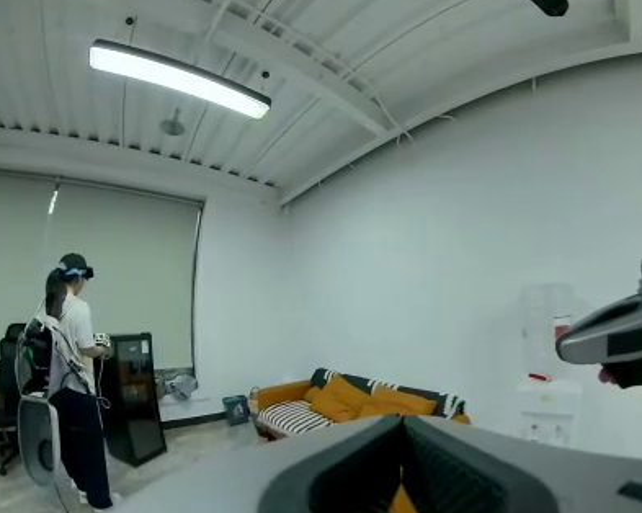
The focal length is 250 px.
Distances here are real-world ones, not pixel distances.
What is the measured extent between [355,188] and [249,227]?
64.85 inches

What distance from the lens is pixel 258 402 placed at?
2149mm

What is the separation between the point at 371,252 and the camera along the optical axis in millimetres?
2188

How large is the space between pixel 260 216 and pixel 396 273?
7.608 feet

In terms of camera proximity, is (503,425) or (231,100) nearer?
(503,425)

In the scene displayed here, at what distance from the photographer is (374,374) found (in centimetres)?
193.2

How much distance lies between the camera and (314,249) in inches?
116.92

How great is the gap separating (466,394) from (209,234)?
324.3cm

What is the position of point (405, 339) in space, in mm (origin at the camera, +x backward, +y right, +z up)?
(-1733, 631, -634)

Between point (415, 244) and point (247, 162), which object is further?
point (247, 162)

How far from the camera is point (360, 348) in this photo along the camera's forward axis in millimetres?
2123

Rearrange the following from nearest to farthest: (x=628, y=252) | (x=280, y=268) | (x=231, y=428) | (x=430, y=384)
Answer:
1. (x=628, y=252)
2. (x=430, y=384)
3. (x=231, y=428)
4. (x=280, y=268)

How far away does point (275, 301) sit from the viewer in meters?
3.47

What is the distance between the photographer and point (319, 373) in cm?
246.4

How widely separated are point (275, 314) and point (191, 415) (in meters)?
1.63

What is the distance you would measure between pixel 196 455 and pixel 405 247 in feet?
8.66

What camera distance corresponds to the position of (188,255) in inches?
123.10

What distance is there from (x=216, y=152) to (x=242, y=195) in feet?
2.45

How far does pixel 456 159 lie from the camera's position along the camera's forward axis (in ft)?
5.31

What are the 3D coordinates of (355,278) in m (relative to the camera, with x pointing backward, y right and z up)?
(-2.307, 0.315, -0.205)

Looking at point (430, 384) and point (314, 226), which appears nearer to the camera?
point (430, 384)

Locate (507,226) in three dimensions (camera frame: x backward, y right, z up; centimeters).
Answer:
(-123.7, 112.0, 22.9)

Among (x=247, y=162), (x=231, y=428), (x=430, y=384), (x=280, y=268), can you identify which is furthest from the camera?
(x=280, y=268)
